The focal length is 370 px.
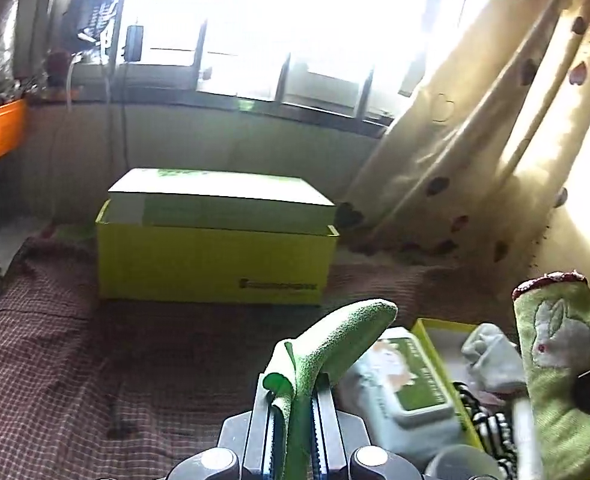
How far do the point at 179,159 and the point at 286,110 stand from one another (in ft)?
0.62

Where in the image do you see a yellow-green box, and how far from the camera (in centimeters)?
[213, 255], 39.7 centimeters

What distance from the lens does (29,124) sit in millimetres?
479

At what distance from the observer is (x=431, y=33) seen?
594mm

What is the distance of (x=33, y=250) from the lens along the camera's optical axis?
41.4 centimetres

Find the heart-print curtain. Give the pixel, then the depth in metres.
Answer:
[562, 129], 0.570 metres

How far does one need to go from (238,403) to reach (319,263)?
19.4 centimetres

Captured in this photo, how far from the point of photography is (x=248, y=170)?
60.5 cm

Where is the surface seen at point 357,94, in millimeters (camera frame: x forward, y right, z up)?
(614, 110, 260)

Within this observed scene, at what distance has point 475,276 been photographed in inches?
24.98

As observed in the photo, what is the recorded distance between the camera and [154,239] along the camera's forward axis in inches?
14.66

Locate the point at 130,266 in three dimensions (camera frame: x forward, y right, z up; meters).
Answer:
(0.379, -0.181, -0.026)

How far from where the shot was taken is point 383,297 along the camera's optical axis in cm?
46.9

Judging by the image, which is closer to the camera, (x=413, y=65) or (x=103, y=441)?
(x=103, y=441)

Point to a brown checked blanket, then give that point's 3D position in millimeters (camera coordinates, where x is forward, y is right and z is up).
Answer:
(51, 400), at (248, -213, -131)

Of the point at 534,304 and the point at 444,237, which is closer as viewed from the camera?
the point at 534,304

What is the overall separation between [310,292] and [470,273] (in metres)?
0.35

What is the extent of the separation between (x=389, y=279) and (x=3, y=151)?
1.970ft

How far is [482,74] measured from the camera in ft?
1.74

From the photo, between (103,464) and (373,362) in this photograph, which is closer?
(103,464)

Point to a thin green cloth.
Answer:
[315,370]
